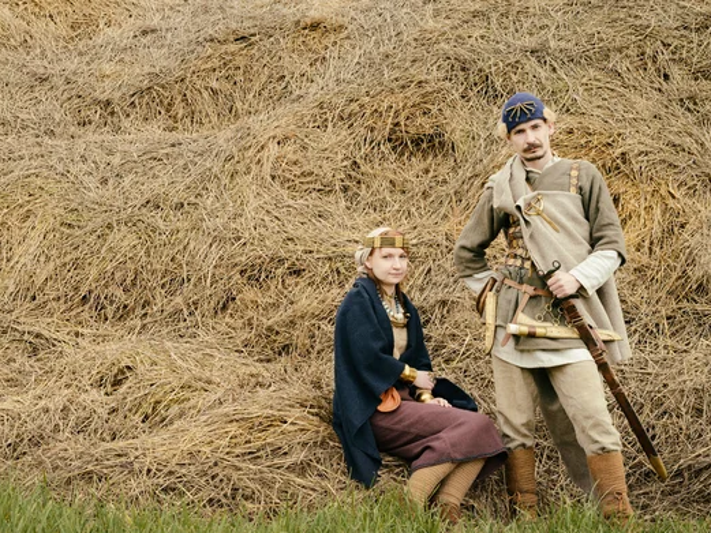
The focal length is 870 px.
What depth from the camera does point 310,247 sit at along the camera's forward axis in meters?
5.52

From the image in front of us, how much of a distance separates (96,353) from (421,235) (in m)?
2.10

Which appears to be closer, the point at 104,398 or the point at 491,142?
the point at 104,398

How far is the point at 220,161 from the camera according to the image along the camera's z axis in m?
6.17

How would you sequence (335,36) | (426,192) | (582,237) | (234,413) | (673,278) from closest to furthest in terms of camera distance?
(582,237) → (234,413) → (673,278) → (426,192) → (335,36)

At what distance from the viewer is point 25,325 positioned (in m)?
5.30

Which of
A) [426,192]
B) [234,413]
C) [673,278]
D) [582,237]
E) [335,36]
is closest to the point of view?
[582,237]

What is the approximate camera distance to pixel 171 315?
211 inches

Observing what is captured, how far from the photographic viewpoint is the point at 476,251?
12.5 feet

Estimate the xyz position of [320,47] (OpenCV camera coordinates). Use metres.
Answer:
(-0.30, -1.86, 7.40)

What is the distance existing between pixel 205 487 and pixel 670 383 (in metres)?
2.27

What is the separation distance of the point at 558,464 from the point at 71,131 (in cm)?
485

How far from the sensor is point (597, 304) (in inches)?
135

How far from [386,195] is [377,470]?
102 inches

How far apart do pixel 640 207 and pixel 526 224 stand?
6.78ft

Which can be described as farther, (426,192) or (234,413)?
(426,192)

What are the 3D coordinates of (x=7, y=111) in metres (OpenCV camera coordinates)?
(-2.89, -1.29, 7.24)

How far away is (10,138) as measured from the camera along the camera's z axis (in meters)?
6.82

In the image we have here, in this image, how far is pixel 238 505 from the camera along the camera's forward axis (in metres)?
3.68

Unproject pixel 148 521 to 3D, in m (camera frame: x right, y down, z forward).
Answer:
(-0.70, 0.86, 2.95)

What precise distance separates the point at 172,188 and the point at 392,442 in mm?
2998

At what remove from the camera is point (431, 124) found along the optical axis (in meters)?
6.16

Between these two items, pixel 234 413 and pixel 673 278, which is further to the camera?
pixel 673 278
